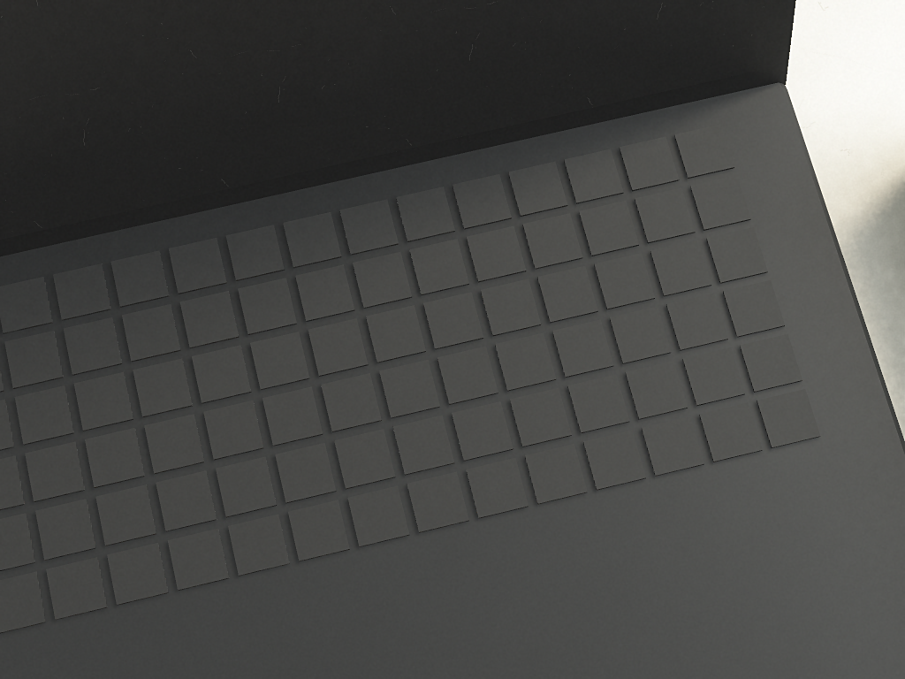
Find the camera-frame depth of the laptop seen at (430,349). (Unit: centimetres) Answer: 62.4 cm
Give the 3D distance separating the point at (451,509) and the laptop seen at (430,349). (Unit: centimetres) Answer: 5.3 cm
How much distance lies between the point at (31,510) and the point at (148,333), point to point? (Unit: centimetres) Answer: 6.7 cm
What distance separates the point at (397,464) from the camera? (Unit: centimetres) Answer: 61.1 cm
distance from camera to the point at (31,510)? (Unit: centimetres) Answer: 60.6 cm
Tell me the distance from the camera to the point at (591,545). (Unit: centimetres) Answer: 60.3 cm
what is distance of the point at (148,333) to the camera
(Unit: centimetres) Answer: 62.4 cm
